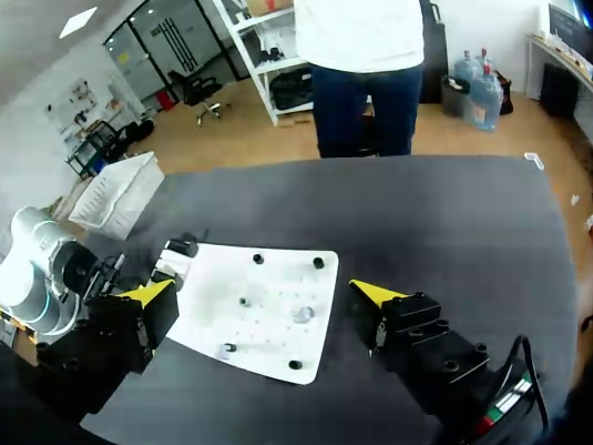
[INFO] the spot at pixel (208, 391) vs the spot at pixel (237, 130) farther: The spot at pixel (237, 130)
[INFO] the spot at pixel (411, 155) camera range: 0.34 metres
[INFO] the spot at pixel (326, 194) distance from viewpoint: 0.35 metres
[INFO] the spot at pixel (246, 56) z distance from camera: 1.49 metres
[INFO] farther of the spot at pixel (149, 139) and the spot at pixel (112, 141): The spot at pixel (149, 139)
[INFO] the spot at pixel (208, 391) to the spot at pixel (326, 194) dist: 0.32 metres
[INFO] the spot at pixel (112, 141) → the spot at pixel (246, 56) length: 2.29 metres
